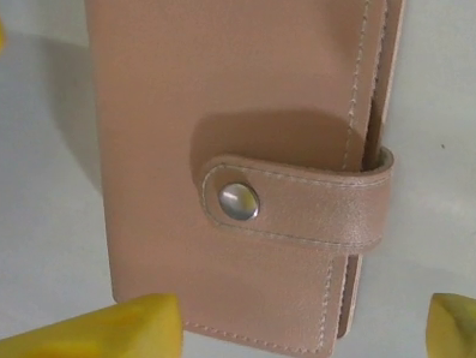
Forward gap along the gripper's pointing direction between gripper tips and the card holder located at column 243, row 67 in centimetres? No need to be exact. ~3 cm.
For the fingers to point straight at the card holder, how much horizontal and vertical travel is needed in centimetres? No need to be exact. Left: 1 cm, up: 4 cm.
